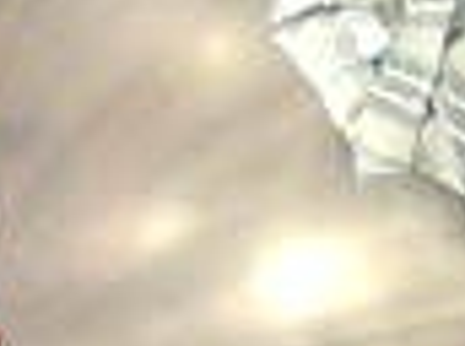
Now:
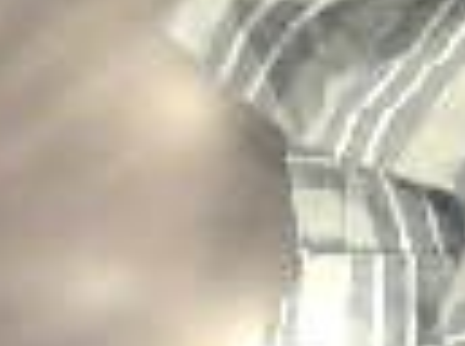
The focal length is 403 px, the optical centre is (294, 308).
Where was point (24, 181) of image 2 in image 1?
[106, 21]
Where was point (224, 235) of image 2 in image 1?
out of view
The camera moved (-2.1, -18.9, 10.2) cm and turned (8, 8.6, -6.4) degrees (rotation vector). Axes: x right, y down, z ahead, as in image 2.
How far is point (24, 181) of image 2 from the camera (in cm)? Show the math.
In image 1: (106, 21)
Lens distortion: too large to triangulate
Depth by eye ≈ 26.2 cm
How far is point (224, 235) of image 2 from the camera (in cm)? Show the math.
In image 1: out of view, so can't triangulate
Depth by eye ≈ 20.2 cm
